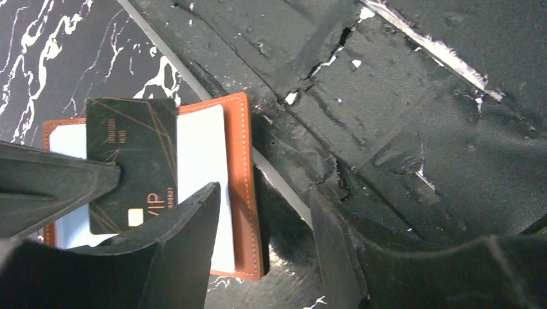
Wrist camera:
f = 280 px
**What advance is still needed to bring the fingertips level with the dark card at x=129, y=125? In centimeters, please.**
4.3 cm.

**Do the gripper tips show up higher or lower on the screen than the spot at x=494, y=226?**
Higher.

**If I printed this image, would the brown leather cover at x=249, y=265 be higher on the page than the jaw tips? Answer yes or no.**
No.

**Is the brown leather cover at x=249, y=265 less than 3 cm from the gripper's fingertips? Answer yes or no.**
No.

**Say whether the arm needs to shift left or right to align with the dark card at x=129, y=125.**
Left.

